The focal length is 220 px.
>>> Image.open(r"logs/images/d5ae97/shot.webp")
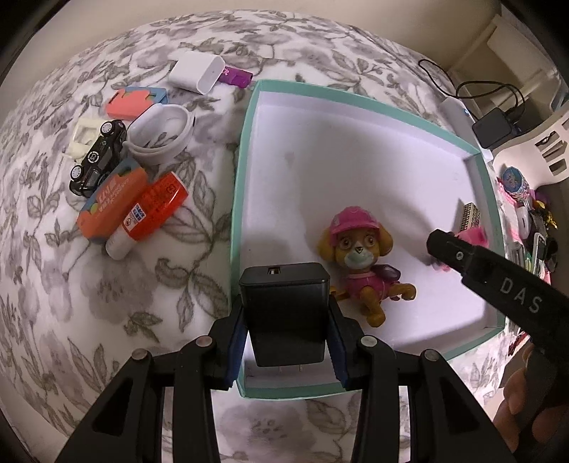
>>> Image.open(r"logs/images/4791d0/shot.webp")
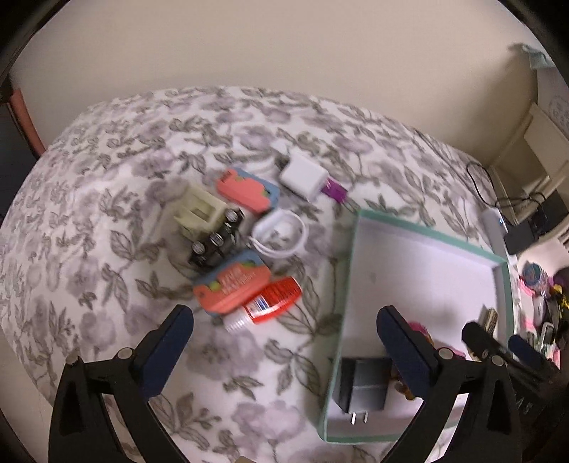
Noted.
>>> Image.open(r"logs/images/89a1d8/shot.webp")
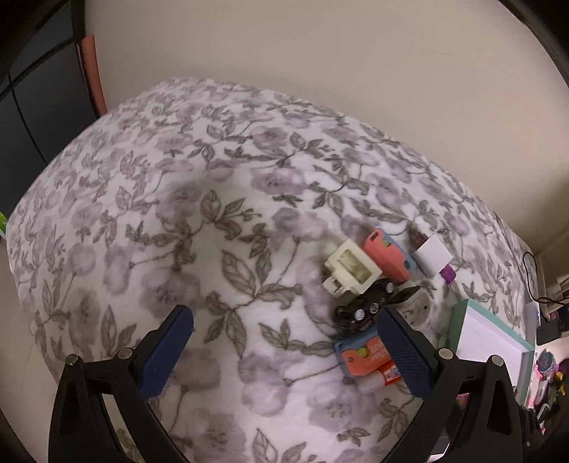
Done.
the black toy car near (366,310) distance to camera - 18.4 centimeters
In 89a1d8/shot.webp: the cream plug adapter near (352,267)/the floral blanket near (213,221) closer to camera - the cream plug adapter
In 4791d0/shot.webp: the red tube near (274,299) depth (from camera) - 18.6 centimeters
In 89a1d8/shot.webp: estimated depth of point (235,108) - 38.3 centimeters
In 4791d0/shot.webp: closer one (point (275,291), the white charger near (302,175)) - point (275,291)
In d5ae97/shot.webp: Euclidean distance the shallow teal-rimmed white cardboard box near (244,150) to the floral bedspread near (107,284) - 14.5 centimeters
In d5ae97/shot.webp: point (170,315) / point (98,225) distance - 8.5 centimeters
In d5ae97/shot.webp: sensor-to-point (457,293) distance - 16.7 centimeters
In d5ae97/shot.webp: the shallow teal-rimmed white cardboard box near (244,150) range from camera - 13.3 centimeters
